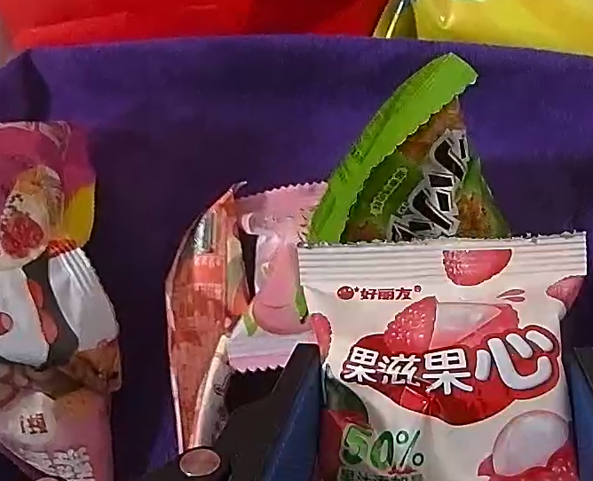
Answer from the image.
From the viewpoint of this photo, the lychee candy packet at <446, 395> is 100 mm away.
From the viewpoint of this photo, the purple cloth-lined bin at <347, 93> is 220 mm away.
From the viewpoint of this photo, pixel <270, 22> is 228 mm away.
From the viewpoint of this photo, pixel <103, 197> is 239 mm away.
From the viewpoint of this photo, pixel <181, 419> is 139 mm away.
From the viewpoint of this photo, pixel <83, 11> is 259 mm away.
